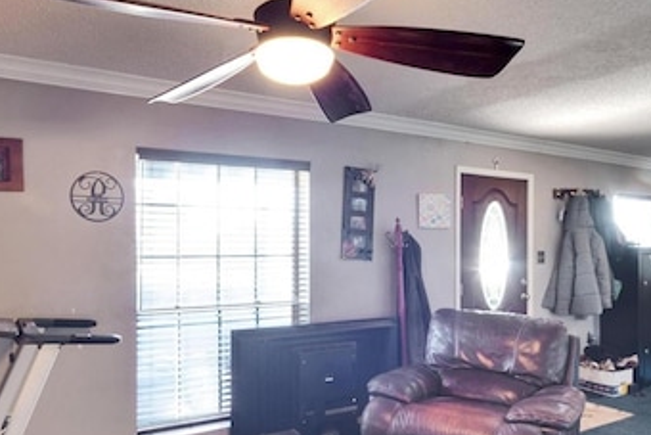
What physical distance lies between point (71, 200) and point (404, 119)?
2.50 meters

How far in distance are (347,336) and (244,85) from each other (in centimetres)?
185

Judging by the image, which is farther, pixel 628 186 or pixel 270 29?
pixel 628 186

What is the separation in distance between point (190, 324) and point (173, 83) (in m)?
1.49

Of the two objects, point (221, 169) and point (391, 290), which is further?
point (391, 290)

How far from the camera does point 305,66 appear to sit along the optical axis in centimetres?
184

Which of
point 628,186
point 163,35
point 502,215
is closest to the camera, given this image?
point 163,35

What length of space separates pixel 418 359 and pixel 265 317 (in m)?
1.25

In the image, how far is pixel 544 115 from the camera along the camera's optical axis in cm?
426

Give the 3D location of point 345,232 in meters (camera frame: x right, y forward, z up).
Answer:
(0.15, 4.15, -0.12)

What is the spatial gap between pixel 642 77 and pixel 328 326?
248 cm

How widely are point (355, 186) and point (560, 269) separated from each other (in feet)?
8.25

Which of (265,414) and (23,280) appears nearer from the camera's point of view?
(23,280)

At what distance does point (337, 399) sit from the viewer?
12.7 feet

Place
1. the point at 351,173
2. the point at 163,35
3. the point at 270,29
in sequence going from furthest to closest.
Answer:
the point at 351,173, the point at 163,35, the point at 270,29

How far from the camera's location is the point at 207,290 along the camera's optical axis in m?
3.63

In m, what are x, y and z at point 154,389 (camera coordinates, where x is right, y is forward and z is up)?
(-1.06, 3.41, -1.07)

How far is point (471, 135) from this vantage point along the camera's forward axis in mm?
4876

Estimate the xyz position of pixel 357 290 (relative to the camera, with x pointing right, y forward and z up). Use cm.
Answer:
(24, 421, -55)

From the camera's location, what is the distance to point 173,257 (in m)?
3.51

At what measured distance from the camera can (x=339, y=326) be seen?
3.96 meters

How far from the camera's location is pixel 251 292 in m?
3.81

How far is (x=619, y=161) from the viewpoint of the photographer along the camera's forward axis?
19.8 ft
